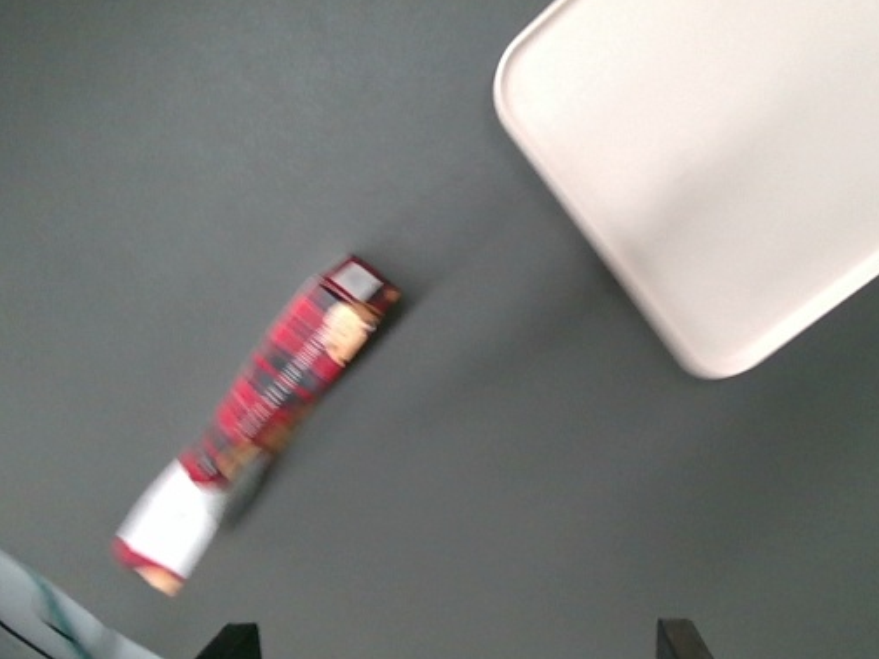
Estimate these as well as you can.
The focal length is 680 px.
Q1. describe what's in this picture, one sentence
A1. A blurry, long red plaid package with a white section lies on a dark grey surface, with part of a pale tray at the upper right, something whitish in the lower left corner and dark gripper tips at the bottom edge.

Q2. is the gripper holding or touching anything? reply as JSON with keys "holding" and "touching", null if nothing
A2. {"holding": null, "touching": null}

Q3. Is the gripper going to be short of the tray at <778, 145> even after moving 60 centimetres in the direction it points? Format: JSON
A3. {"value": false}

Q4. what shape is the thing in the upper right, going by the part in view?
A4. rectangular with rounded corners

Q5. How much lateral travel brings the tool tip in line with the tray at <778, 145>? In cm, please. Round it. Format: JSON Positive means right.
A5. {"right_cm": 19}

